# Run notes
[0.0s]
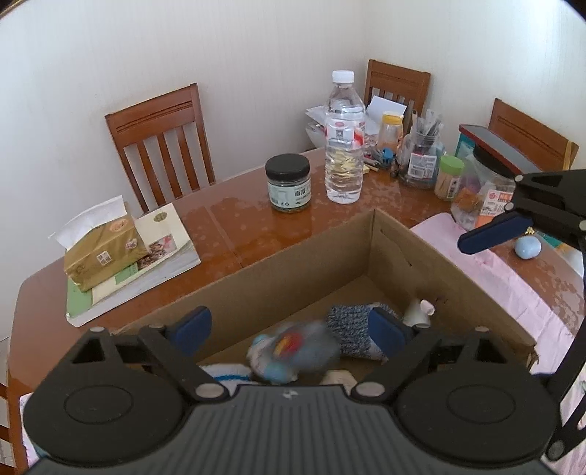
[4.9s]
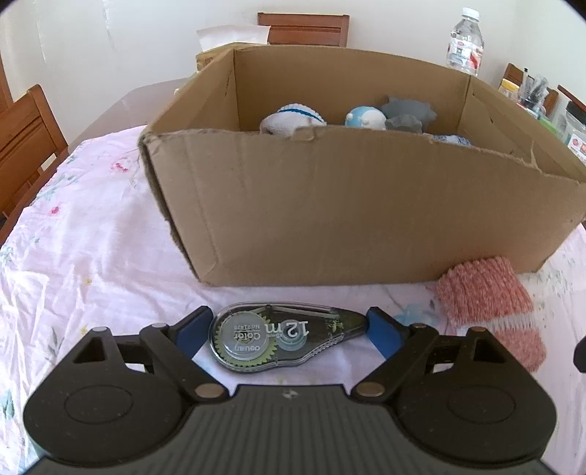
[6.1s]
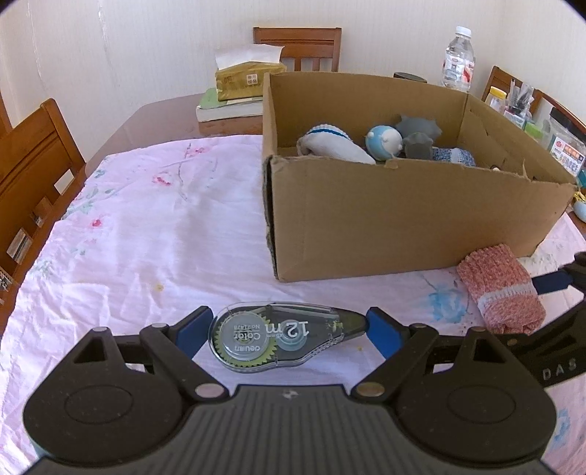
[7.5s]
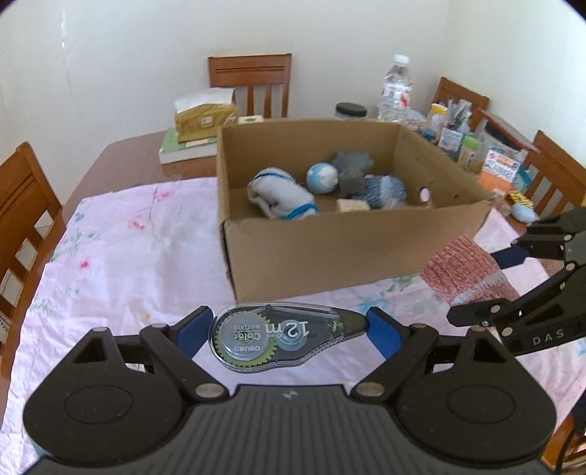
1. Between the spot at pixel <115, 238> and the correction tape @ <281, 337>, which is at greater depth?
The spot at pixel <115, 238>.
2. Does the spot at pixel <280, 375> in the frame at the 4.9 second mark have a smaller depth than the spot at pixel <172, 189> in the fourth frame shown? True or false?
True.
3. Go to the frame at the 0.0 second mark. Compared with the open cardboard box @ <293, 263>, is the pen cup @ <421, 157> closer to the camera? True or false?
False.
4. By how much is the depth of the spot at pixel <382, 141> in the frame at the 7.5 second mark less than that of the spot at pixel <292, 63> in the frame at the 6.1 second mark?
62.8 cm.
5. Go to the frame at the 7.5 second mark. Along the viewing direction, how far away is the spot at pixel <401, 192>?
Approx. 35.5 cm.
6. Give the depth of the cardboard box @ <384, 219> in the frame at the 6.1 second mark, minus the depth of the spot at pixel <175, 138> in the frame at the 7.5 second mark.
-36.0 cm.
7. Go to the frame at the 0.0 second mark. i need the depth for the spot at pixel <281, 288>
Approx. 26.5 cm.
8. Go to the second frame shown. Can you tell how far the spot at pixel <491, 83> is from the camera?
Approx. 96.0 cm.
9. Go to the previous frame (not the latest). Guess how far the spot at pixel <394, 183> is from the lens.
Approx. 13.5 cm.
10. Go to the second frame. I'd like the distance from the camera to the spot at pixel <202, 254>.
Approx. 14.0 cm.
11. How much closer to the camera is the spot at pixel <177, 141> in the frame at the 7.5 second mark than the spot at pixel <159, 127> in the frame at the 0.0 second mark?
41.7 cm.
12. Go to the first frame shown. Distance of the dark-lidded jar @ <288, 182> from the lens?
Approx. 40.7 cm.
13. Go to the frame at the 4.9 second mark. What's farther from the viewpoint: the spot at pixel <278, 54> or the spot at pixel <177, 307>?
The spot at pixel <278, 54>.
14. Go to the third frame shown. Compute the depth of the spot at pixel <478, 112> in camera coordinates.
Approx. 27.1 cm.
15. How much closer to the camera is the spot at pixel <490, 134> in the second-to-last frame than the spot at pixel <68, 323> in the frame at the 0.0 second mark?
4.7 cm.
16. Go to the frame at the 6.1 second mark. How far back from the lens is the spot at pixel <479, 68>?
Approx. 97.6 cm.
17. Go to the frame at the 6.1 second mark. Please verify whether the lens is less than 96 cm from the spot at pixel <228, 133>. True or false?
True.
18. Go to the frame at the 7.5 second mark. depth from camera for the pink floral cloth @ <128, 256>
Approx. 29.5 cm.
